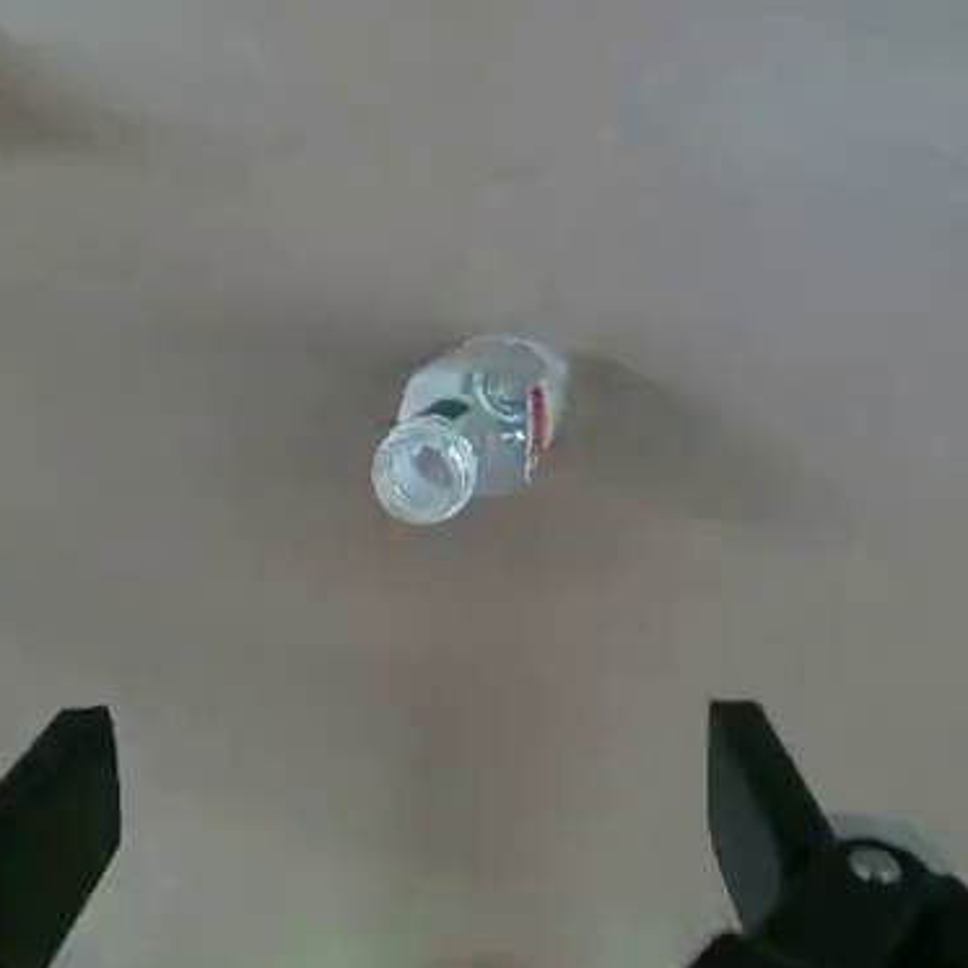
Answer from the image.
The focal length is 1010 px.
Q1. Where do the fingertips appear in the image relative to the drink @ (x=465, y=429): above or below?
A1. below

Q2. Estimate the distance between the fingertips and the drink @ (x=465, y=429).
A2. about 25.6 centimetres

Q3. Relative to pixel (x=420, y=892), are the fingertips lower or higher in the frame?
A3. higher

